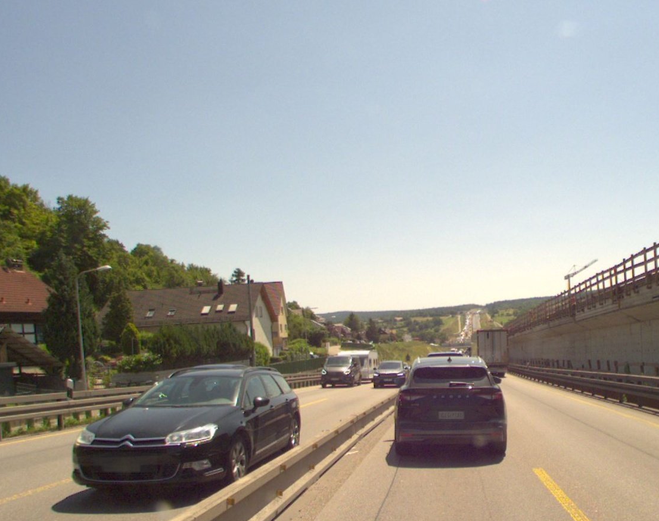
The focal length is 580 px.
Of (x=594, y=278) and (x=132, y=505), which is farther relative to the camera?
(x=594, y=278)

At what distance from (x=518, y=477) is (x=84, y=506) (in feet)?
16.6

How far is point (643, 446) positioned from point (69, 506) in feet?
27.7

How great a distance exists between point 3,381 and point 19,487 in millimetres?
32297

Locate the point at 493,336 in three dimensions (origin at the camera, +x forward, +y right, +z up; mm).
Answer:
(45860, 13752, -6124)

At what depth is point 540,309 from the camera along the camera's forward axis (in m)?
50.4

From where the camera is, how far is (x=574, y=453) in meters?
8.34

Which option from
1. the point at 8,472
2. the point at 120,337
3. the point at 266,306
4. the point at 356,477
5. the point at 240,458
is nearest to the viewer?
the point at 356,477

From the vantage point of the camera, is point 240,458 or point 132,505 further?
point 240,458

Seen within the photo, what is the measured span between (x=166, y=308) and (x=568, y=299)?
48142 mm

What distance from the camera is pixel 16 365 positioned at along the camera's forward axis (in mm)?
40621

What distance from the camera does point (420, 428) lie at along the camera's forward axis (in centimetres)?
815

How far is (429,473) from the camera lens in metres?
7.35

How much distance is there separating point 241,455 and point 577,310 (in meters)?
31.9

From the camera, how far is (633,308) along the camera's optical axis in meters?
24.6

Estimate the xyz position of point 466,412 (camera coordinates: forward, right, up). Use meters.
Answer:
(8.07, 2.05, -2.20)

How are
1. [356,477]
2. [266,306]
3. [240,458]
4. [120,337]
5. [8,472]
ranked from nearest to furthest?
[356,477]
[240,458]
[8,472]
[120,337]
[266,306]

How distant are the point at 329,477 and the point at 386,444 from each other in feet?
9.96

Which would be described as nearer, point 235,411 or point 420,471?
point 420,471

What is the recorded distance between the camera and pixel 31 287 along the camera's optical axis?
51.9 metres

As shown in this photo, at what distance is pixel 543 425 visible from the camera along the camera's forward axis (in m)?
12.0

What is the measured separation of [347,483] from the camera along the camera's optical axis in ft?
23.0

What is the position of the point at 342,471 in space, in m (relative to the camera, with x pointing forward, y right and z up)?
(7.86, 0.22, -2.93)
